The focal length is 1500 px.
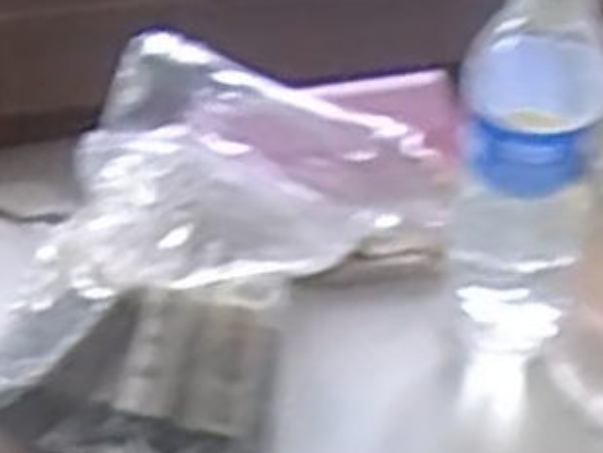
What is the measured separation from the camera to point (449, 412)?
75.6cm

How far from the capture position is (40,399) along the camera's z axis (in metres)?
0.70

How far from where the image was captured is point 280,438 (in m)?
0.72

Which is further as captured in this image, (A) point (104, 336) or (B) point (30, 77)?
(B) point (30, 77)

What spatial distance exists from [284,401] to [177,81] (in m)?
0.18

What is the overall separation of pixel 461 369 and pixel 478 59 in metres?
0.18

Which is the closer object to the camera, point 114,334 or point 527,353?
point 114,334

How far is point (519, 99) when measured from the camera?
27.06 inches

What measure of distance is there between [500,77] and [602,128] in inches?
2.12

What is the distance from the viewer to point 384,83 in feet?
2.82

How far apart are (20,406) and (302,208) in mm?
175

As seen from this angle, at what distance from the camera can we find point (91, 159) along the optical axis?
778 mm

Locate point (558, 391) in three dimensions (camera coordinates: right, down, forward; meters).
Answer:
(0.128, 0.082, 0.751)

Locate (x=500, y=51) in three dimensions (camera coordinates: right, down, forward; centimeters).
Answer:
(8.9, -7.8, 66.9)

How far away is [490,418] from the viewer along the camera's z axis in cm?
75.3

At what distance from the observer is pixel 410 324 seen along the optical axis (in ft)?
2.57

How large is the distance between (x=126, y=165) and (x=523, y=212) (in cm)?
20.6

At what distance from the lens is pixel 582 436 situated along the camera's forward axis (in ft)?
2.41

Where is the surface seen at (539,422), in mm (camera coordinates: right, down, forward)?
(118, 97, 748)

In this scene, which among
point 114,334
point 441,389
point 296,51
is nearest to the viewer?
point 114,334

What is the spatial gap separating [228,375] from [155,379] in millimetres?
34

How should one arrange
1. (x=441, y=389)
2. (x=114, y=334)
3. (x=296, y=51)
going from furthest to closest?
1. (x=296, y=51)
2. (x=441, y=389)
3. (x=114, y=334)
